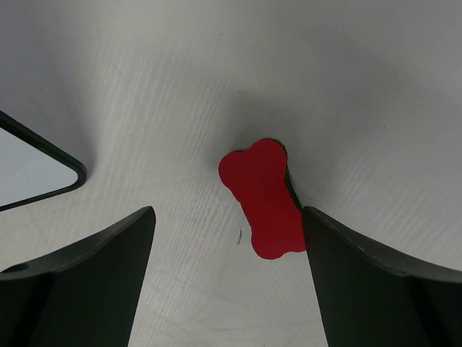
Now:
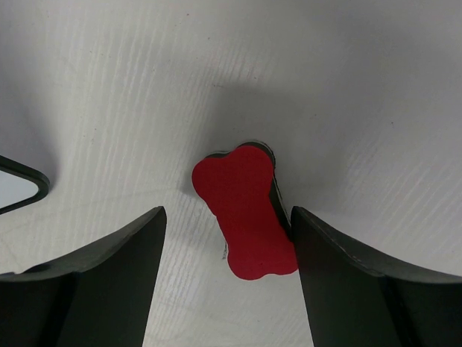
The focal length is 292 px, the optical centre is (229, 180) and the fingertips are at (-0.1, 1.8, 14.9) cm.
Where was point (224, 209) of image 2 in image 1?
[246, 195]
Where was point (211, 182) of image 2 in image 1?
[234, 172]
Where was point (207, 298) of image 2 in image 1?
[221, 281]
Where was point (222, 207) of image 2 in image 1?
[244, 193]
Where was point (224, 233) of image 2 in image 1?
[247, 216]
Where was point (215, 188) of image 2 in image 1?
[238, 175]
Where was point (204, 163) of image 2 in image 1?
[229, 156]
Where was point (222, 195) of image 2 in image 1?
[244, 182]
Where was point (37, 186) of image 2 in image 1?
[77, 174]
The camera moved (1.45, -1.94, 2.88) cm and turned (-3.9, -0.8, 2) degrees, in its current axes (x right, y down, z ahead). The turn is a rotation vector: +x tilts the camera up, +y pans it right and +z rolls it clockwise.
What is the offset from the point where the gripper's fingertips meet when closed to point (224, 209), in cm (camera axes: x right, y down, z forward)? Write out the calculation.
Match in image 1: (246, 195)
Lens distortion: small
With the camera's turn undone = (246, 195) rotated by (3.9, 0.8, -2) degrees = (250, 174)
Shift in y = 174 − 209 = -35 px
Pixels from centre = 174 − 180 = -6 px
Depth = (focal length × move down − pixels from centre × move ahead) / shift = (292 × (-1.94) − (-6) × 2.88) / (-35) = (-566.48 − (-17.28)) / (-35) = -549.2 / (-35) = 15.7 cm
Right of the camera = (x − centre x) × depth / focal length = (224 − 229) × 15.7 / 292 = -0.3 cm
Down from the camera = (y − centre y) × depth / focal length = (209 − 180) × 15.7 / 292 = 1.6 cm
From the fingertips = (right, down, depth) − fingertips = (-0.3, 1.6, 15.7) − (-0.1, 1.8, 14.9) = (-0.2, -0.2, 0.8) cm
Between the fingers? maybe
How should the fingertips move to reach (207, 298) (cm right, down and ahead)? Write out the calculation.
Match in image 1: (221, 281)
Lens distortion: small
With the camera's turn undone = (221, 281) rotated by (3.9, 0.8, -2) degrees = (228, 259)
Shift in y = 259 − 298 = -39 px
Pixels from centre = 259 − 180 = 79 px
Depth = (focal length × move down − pixels from centre × move ahead) / shift = (292 × (-1.94) − 79 × 2.88) / (-39) = (-566.48 − 227.52) / (-39) = -794 / (-39) = 20.4 cm
Right of the camera = (x − centre x) × depth / focal length = (207 − 229) × 20.4 / 292 = -1.5 cm
Down from the camera = (y − centre y) × depth / focal length = (298 − 180) × 20.4 / 292 = 8.2 cm
From the fingertips = (right, down, depth) − fingertips = (-1.5, 8.2, 20.4) − (-0.1, 1.8, 14.9) = (-1.4, 6.4, 5.5) cm
Between the fingers? no
